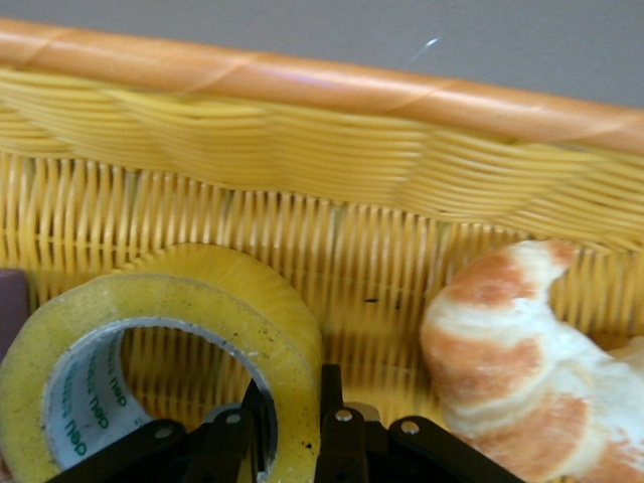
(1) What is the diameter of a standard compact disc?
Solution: 12 centimetres
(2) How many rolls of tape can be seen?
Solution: One roll
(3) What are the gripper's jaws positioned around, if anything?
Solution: The jaws are on either side of the right wall of the yellow tape roll, with one jaw inside the ring.
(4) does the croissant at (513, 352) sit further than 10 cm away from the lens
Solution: yes
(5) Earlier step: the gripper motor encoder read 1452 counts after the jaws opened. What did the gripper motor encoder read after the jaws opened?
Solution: It read 1452 counts.
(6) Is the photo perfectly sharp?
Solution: No, the photo looks somewhat soft and blurry.
